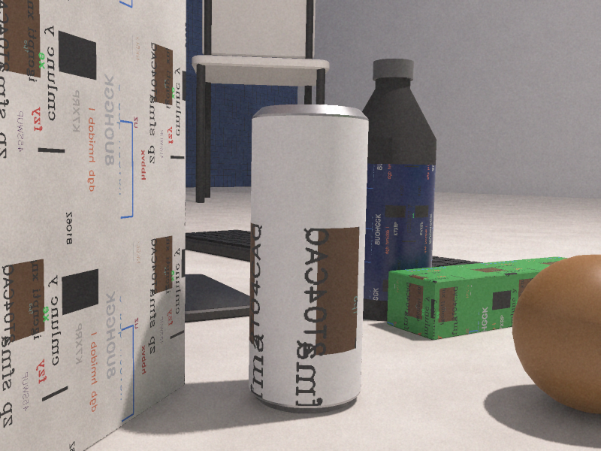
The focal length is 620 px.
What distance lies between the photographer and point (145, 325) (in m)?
0.27

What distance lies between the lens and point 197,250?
0.79 metres

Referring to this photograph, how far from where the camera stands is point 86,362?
0.23m

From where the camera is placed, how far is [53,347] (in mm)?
212

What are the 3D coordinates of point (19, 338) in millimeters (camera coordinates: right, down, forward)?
(-90, 36, 197)

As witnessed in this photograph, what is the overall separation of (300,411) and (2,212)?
14.9cm

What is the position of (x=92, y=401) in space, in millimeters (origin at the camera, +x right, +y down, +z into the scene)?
(-79, 66, 233)

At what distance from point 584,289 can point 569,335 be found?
0.067ft

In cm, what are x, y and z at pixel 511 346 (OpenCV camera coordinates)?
(13.2, 7.5, 38.5)

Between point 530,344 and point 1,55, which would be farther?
point 530,344

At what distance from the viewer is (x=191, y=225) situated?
45.58 inches

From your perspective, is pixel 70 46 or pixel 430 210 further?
pixel 430 210

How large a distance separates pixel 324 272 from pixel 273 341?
0.04 meters

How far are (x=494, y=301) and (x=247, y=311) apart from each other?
0.568ft

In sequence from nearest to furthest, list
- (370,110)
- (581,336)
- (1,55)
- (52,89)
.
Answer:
(1,55) → (52,89) → (581,336) → (370,110)

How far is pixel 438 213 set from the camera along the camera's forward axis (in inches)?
66.30

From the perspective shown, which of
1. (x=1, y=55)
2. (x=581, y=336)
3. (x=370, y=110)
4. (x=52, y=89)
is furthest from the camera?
(x=370, y=110)

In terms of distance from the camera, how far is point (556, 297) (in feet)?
0.86

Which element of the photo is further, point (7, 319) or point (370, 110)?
point (370, 110)

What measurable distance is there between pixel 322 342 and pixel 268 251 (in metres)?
0.04

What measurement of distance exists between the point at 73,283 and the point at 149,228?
0.05m

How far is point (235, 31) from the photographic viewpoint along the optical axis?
90.71 inches

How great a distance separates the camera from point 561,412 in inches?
10.97
